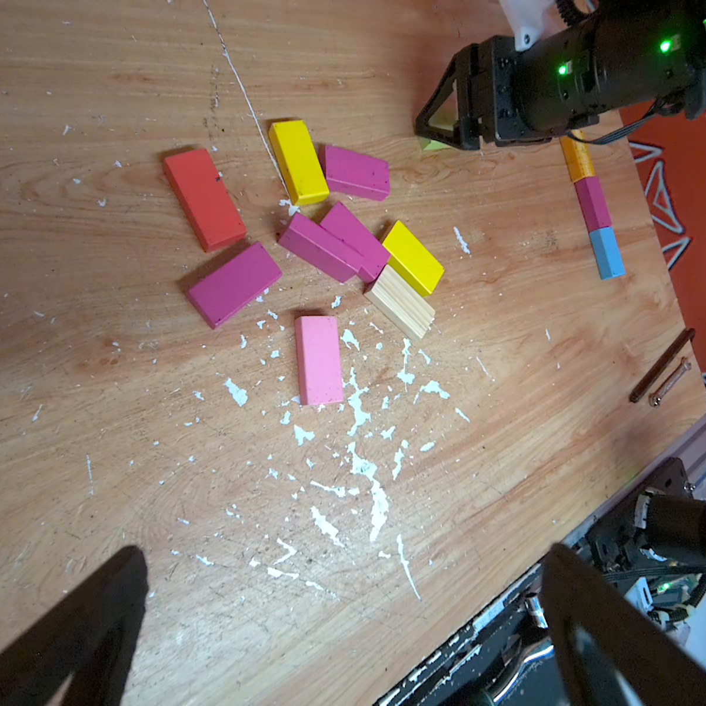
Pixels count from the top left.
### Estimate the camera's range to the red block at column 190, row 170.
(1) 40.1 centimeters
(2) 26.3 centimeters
2

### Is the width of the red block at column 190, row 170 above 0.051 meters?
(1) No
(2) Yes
1

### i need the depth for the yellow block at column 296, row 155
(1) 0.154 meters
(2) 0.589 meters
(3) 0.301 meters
3

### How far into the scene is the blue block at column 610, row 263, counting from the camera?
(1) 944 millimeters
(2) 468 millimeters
2

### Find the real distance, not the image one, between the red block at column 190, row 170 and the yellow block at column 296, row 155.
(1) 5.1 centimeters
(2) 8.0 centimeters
2

